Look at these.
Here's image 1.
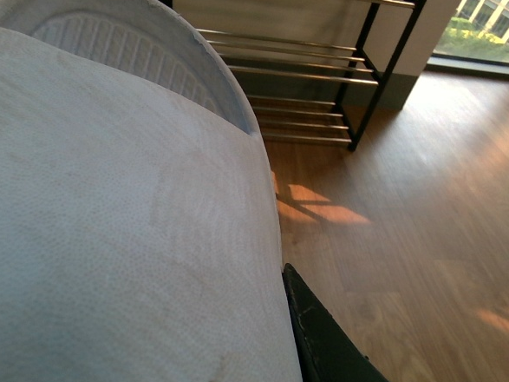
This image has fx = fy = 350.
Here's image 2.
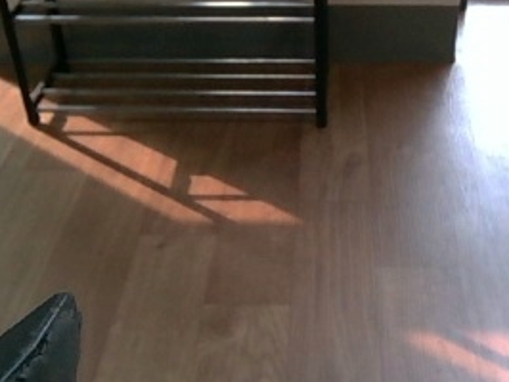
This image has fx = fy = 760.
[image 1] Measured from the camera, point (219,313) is 6 centimetres away.
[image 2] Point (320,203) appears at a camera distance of 101 centimetres.
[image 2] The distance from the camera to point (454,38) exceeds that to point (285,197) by 26 centimetres.
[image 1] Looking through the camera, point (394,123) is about 107 centimetres away.
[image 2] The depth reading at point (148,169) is 110 centimetres.
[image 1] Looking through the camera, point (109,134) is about 6 centimetres away.
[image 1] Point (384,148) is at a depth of 94 centimetres.
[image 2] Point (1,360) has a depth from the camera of 9 centimetres.
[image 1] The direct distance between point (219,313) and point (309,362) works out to 2 centimetres.
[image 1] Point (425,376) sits 52 centimetres from the camera.
